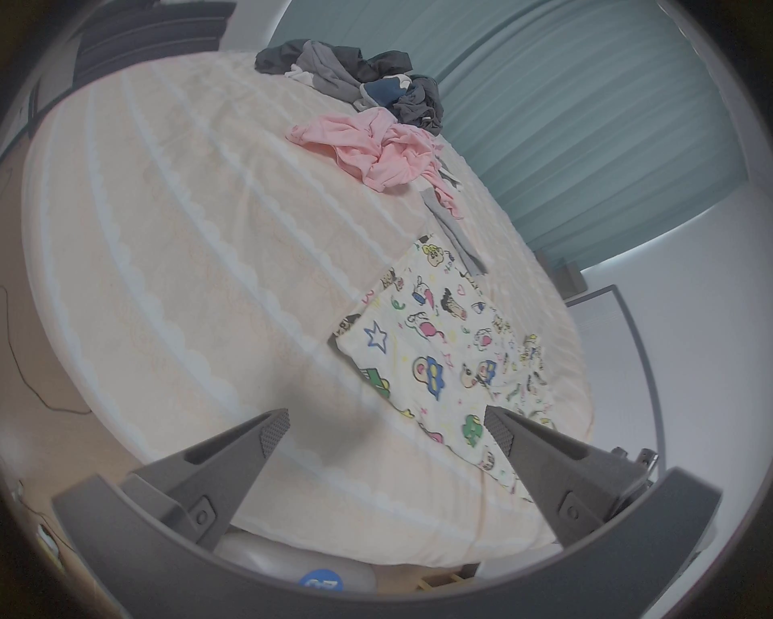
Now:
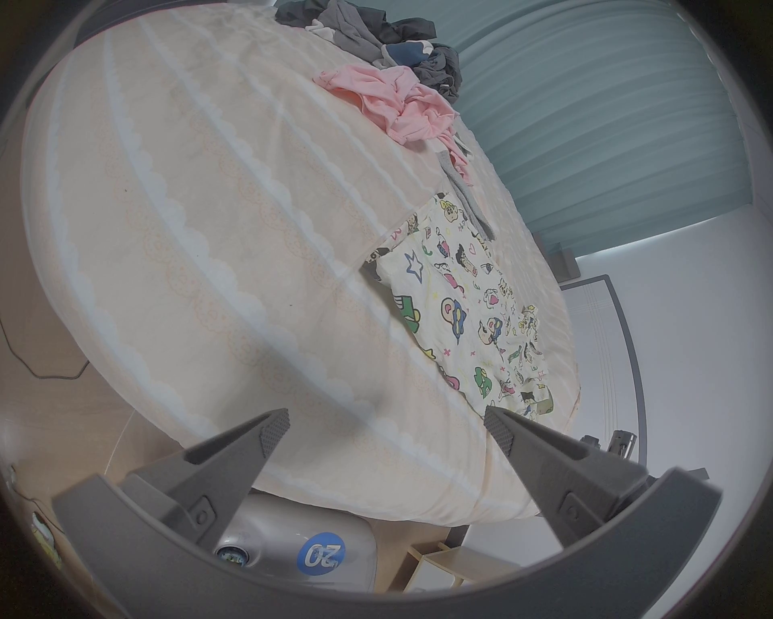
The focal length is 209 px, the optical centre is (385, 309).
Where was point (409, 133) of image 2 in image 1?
[387, 179]
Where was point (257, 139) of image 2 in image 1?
[225, 218]
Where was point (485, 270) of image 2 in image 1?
[476, 309]
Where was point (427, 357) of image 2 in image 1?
[405, 417]
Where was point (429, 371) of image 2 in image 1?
[407, 431]
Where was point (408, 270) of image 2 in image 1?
[370, 343]
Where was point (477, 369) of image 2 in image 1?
[468, 417]
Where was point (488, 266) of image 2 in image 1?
[480, 305]
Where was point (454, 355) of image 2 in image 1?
[435, 410]
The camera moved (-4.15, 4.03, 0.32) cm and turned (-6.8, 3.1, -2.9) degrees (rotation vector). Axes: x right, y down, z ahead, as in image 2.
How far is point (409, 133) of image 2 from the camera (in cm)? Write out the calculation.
Same point in image 1: (387, 179)
Lens distortion: too large to triangulate
Depth by eye ≈ 27.8 cm
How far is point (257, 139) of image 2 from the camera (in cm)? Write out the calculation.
Same point in image 1: (225, 218)
Lens distortion: too large to triangulate
Depth by eye ≈ 13.7 cm
